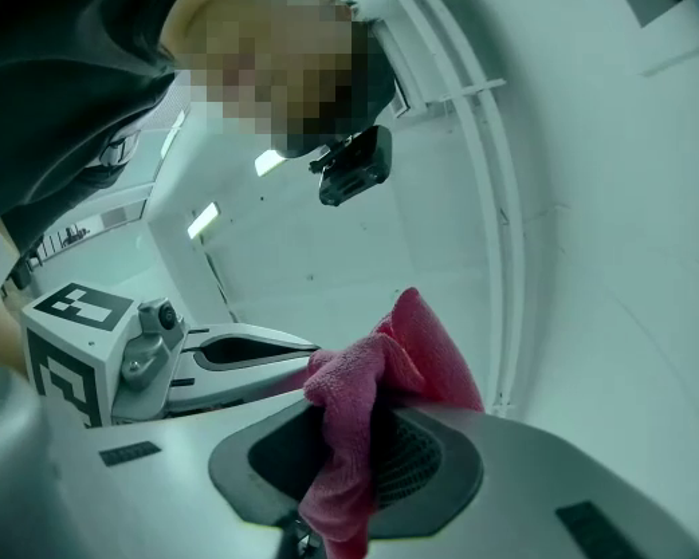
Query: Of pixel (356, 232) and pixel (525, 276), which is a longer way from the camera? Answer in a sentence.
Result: Of pixel (356, 232) and pixel (525, 276), the camera is farther from pixel (356, 232).
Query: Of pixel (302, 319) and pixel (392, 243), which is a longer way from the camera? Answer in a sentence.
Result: Of pixel (302, 319) and pixel (392, 243), the camera is farther from pixel (302, 319).
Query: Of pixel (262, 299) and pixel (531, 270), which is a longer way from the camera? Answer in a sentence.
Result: Of pixel (262, 299) and pixel (531, 270), the camera is farther from pixel (262, 299).
